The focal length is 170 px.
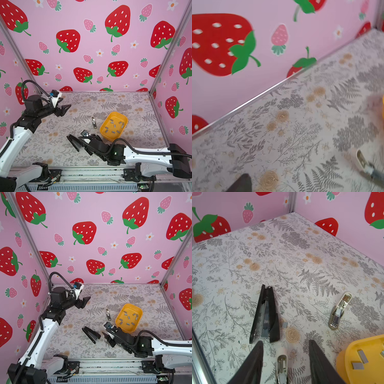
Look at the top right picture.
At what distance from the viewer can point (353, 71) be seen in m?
0.602

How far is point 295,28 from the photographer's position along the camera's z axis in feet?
1.918

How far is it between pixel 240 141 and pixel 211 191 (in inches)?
4.77

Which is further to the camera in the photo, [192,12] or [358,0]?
[358,0]

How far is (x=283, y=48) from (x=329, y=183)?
412mm

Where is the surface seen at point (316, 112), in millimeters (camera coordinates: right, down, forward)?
(91, 47, 523)

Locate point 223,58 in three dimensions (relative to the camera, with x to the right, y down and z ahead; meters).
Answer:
(-0.173, -0.100, 0.516)

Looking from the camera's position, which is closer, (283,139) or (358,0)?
(283,139)

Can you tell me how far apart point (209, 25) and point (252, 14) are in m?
0.111

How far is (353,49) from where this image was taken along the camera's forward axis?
0.682 m

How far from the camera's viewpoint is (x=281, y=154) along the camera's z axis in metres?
0.468

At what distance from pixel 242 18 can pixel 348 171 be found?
0.455 m

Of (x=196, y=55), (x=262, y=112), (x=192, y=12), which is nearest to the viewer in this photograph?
(x=192, y=12)

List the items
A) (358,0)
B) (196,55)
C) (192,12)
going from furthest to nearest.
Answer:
(358,0) > (196,55) > (192,12)

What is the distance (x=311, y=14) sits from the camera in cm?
58.7

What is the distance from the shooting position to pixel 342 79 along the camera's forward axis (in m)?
0.586

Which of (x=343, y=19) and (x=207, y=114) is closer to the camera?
(x=207, y=114)

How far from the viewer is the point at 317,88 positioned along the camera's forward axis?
0.583 m

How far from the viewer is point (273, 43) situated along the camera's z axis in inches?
22.50

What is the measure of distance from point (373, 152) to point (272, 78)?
40.1cm

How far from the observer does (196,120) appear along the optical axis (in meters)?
0.572

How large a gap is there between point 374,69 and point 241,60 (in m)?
0.454

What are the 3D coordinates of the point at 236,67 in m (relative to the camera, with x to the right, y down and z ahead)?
(-0.146, -0.082, 0.550)
